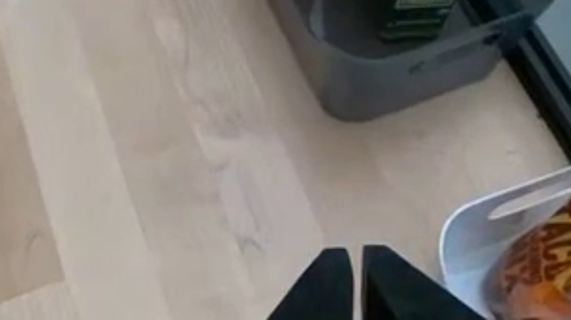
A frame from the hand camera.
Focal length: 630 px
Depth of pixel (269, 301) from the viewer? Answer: 0.335 m
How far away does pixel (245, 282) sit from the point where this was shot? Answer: 0.339 m
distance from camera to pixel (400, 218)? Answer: 0.358 m
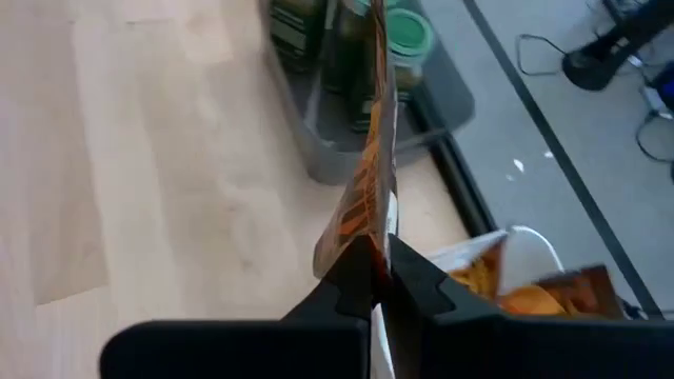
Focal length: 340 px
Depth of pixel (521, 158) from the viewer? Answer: 1.432 m
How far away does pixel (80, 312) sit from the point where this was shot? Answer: 0.242 m
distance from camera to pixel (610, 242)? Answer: 1.356 m
